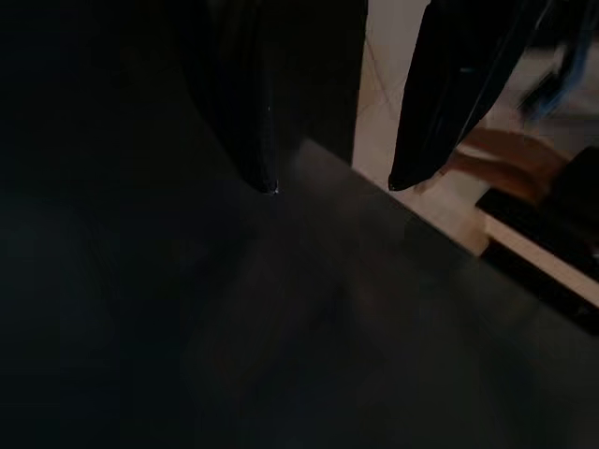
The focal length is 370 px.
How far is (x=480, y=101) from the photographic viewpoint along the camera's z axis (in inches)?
2.86

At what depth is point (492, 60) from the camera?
2.59 inches

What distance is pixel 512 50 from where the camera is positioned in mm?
65

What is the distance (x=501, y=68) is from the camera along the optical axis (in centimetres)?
6.8

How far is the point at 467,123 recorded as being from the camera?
0.078 meters

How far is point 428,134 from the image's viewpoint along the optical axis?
0.082 meters

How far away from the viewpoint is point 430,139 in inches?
3.24

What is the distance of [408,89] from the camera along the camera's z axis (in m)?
0.085
